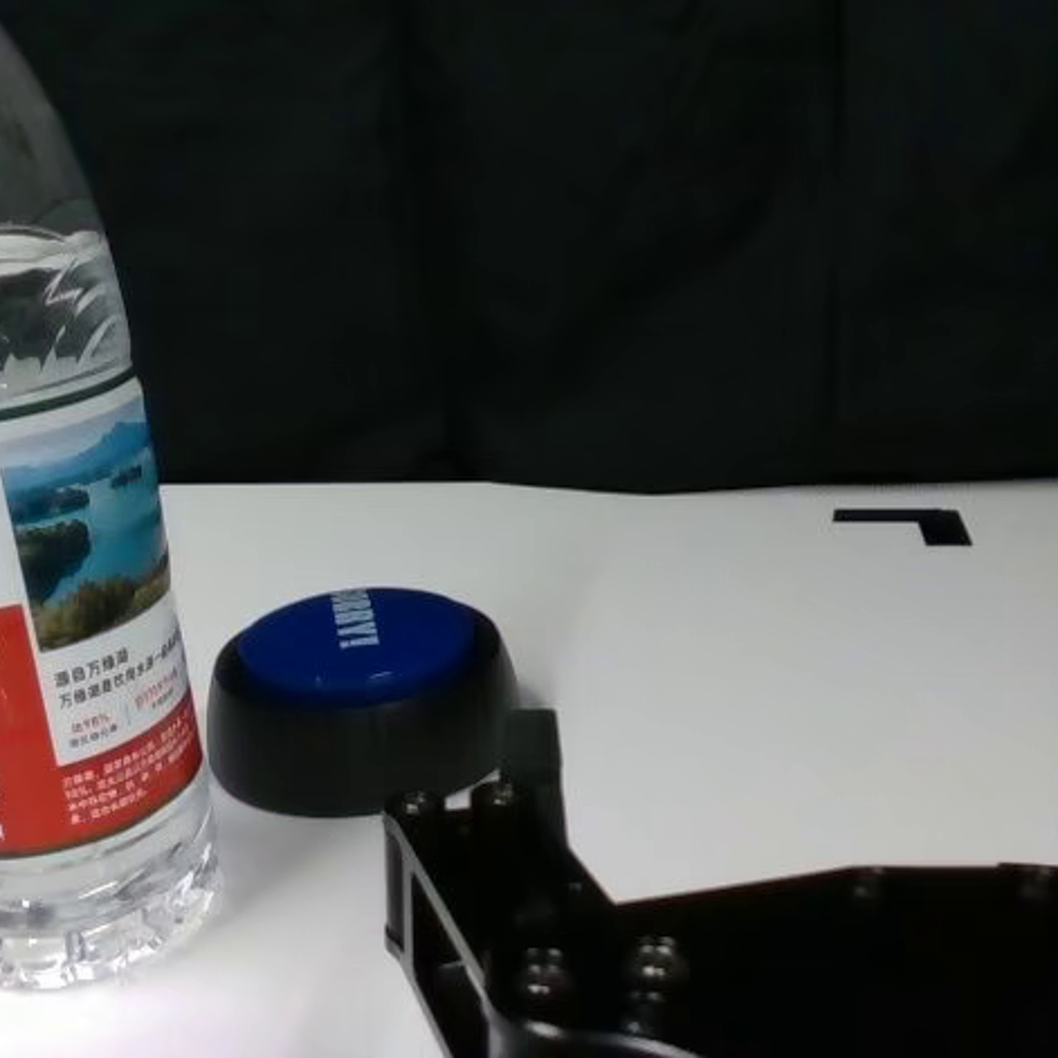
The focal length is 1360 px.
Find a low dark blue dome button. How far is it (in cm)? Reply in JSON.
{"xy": [356, 697], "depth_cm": 34.1}
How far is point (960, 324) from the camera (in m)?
0.530
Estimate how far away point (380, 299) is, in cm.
60.2
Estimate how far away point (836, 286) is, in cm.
53.1
